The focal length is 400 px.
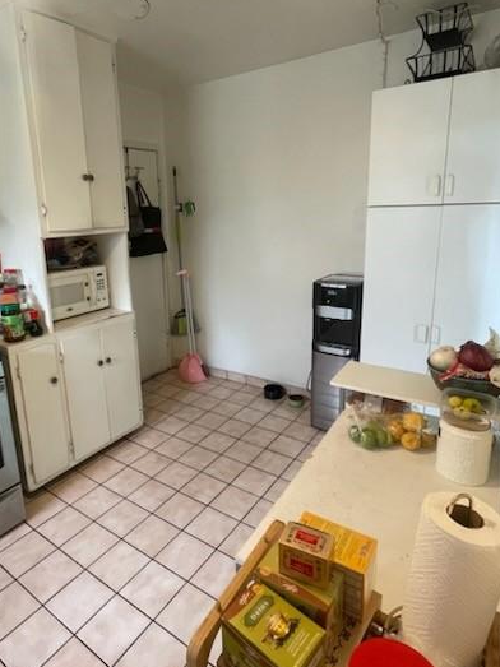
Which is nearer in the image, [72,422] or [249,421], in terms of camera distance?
[72,422]

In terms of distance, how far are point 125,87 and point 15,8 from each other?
1.40m

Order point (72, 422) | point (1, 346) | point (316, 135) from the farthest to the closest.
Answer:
point (316, 135) > point (72, 422) > point (1, 346)

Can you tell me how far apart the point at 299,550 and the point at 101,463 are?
6.96 feet

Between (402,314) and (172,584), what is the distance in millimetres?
1750

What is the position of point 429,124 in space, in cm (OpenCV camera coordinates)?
(89, -107, 203)

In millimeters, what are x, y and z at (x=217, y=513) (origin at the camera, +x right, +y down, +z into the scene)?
(-181, 906, 2146)

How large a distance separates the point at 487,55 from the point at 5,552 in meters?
3.34

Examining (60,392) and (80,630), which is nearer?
(80,630)

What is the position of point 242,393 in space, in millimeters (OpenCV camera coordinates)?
(-80, 488, 3490)

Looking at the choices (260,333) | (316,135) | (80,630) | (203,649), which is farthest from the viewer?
(260,333)

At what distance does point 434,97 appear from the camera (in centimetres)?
199

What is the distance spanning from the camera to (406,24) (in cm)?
225

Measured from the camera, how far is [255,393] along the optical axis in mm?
3488

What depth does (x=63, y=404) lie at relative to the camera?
7.36 ft

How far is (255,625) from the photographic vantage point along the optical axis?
641 mm

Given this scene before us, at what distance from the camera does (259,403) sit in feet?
10.8

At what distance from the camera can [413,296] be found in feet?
7.52

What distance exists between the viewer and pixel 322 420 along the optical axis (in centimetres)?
289

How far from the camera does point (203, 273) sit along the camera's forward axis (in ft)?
11.9

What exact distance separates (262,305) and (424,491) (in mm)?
2340

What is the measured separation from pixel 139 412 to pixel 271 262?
1524 mm

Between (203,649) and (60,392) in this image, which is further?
(60,392)
